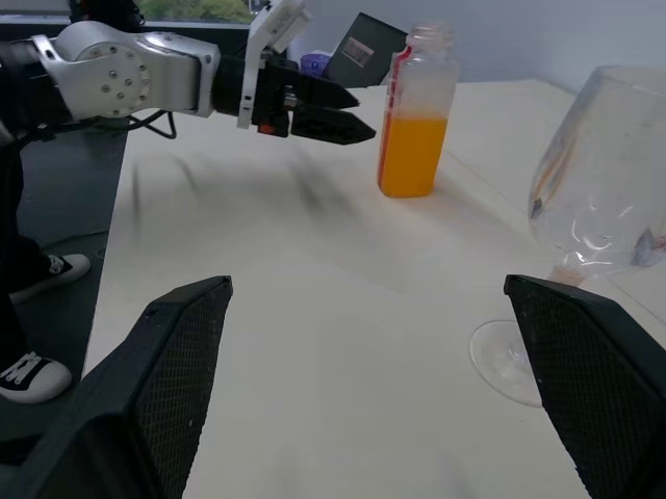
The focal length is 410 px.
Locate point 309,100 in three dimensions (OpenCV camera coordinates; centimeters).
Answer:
(-1.9, -14.3, 38.5)

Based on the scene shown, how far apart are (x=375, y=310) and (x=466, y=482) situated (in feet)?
0.399

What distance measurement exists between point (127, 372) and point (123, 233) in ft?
1.066

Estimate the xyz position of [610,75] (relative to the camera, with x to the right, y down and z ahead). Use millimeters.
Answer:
(114, -71, 164)

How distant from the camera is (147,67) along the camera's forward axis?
0.327 meters

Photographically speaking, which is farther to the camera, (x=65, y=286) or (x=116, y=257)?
(x=65, y=286)

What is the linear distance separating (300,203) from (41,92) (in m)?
0.224

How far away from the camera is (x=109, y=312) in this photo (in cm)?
28.0

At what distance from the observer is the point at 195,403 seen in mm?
77

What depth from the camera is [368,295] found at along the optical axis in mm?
302

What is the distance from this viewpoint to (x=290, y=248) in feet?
1.123

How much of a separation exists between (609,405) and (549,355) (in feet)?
0.061

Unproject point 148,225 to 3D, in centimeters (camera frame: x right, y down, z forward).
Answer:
(-16.0, -2.3, 35.9)

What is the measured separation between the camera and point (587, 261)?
18.3 cm

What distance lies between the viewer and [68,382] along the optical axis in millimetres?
960

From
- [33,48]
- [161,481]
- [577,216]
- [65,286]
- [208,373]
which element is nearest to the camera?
[161,481]

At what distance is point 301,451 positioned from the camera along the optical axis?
207mm

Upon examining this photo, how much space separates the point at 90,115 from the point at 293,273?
0.684 ft

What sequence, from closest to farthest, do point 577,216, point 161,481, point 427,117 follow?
point 161,481, point 577,216, point 427,117

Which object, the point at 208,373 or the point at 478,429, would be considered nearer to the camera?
the point at 208,373

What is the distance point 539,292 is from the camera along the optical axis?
0.090m

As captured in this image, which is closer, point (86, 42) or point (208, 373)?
point (208, 373)

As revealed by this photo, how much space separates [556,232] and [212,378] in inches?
6.61
